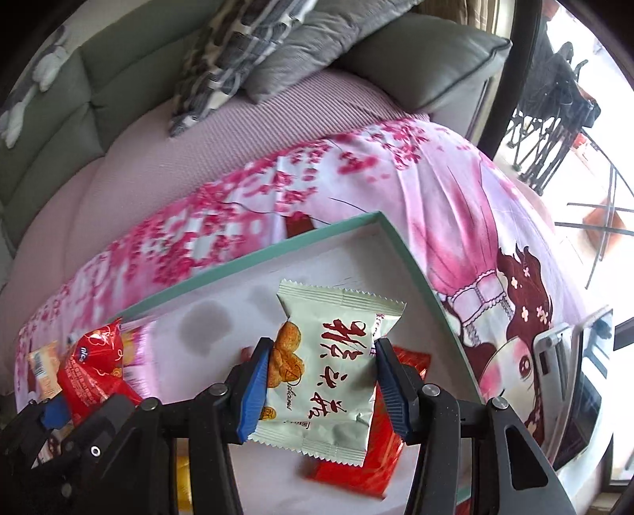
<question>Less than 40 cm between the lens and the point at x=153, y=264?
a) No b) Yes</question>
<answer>b</answer>
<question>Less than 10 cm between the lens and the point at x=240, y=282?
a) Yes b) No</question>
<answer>b</answer>
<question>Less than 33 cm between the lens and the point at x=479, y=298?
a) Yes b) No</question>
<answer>a</answer>
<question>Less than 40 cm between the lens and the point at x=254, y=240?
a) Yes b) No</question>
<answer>a</answer>
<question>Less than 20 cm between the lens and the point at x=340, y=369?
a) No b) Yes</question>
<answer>b</answer>
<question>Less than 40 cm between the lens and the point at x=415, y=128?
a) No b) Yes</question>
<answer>b</answer>
